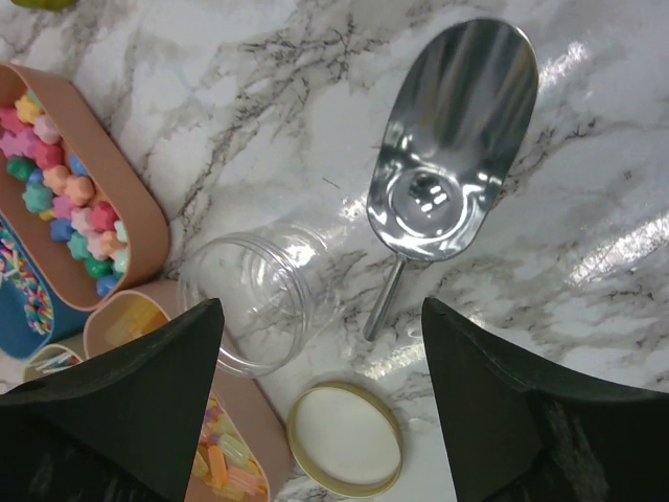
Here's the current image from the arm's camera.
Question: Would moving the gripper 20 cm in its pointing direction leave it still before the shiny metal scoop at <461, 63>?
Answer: No

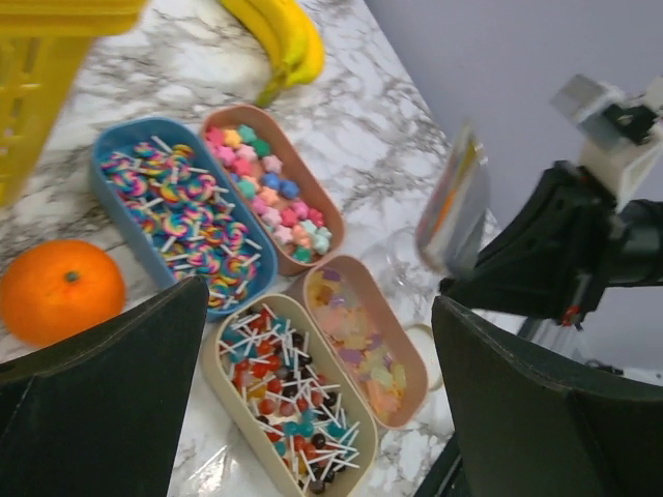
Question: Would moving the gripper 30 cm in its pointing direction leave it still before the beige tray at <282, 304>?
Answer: No

